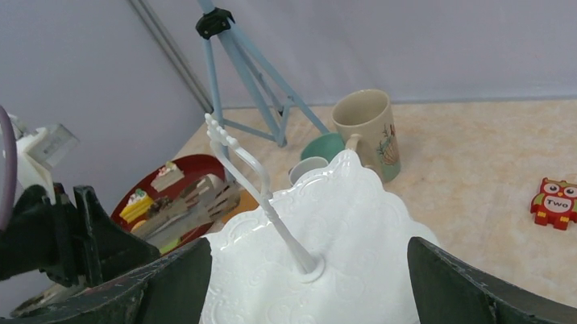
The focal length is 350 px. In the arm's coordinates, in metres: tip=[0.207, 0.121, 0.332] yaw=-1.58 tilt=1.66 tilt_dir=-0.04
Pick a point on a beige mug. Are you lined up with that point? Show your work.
Beige mug: at (369, 130)
Where the gripper would land, going straight down: (351, 315)
Error right in the image ≈ 0.019 m
Error up in the image ≈ 0.341 m
Image right, in the arm's axes = (cos(yaw), sin(yaw)) = (cos(-1.58), sin(-1.58)) = (-0.009, -1.000)
Image up, in the arm's axes = (-sin(yaw), cos(yaw)) = (1.000, -0.009)
Move = error right * image right + error up * image up = 0.019 * (-0.009, -1.000) + 0.341 * (1.000, -0.009) = (0.341, -0.022) m
New position = tip + move = (0.207, 0.121) + (0.341, -0.022) = (0.548, 0.099) m
Distance to move = sqrt(0.341^2 + (-0.022)^2) = 0.342 m
Lined up (within 0.02 m)? 0.342 >= 0.02, so no
